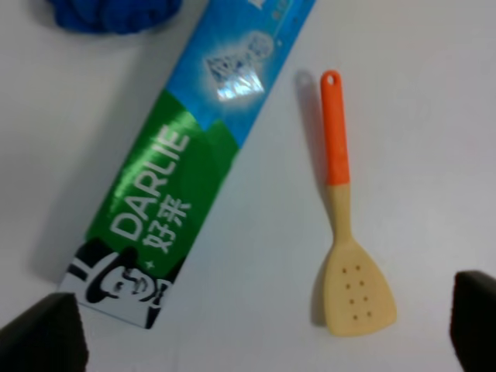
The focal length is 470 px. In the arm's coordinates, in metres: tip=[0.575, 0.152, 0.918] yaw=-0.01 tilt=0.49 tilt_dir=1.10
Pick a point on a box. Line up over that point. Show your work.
Box: pixel (186, 147)
Going straight down, the gripper lands at: (192, 244)
Offset right in the image ~ -0.009 m
Offset up in the image ~ 0.056 m
Image right, in the arm's axes = (cos(yaw), sin(yaw)) = (cos(-0.01), sin(-0.01)) = (1.000, -0.010)
Image up, in the arm's axes = (-sin(yaw), cos(yaw)) = (0.010, 1.000)
Move = offset right * image right + offset up * image up = -0.009 * (1.000, -0.010) + 0.056 * (0.010, 1.000) = (-0.008, 0.056) m
Goal = tip + move = (0.575, 0.152) + (-0.008, 0.056) = (0.567, 0.208) m
Distance to move = sqrt((-0.008)**2 + 0.056**2) = 0.057 m
Already lined up (within 0.02 m)? 0.057 >= 0.02, so no
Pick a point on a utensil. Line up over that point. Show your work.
Utensil: pixel (342, 216)
Going straight down, the gripper lands at: (192, 244)
Offset right in the image ~ 0.097 m
Offset up in the image ~ 0.017 m
Image right, in the arm's axes = (cos(yaw), sin(yaw)) = (cos(-0.01), sin(-0.01)) = (1.000, -0.010)
Image up, in the arm's axes = (-sin(yaw), cos(yaw)) = (0.010, 1.000)
Move = offset right * image right + offset up * image up = 0.097 * (1.000, -0.010) + 0.017 * (0.010, 1.000) = (0.097, 0.016) m
Goal = tip + move = (0.575, 0.152) + (0.097, 0.016) = (0.672, 0.168) m
Distance to move = sqrt(0.097**2 + 0.016**2) = 0.098 m
Already lined up (within 0.02 m)? 0.098 >= 0.02, so no
